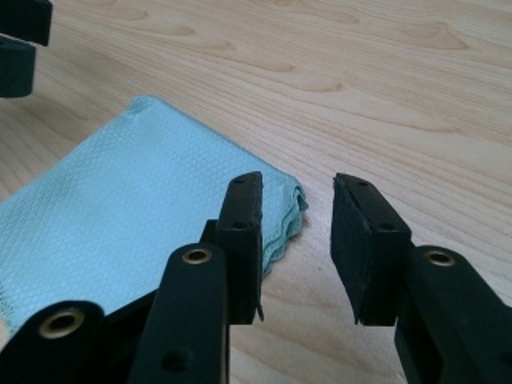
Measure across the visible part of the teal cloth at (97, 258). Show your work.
Physical size ≈ 12.8 cm
Endpoints: (7, 323), (248, 152)
Size in the image = √((248 - 7)² + (323 - 152)²) = 296 px
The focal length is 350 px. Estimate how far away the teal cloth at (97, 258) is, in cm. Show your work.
Depth = focal length × physical size / size in the image = 350 × 12.8 / 296 = 15.1 cm
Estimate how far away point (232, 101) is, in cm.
20.2
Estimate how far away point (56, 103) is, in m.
0.224
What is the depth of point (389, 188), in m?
0.158
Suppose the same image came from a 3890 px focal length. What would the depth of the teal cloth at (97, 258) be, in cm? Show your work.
Depth = focal length × physical size / size in the image = 3890 × 12.8 / 296 = 168.2 cm
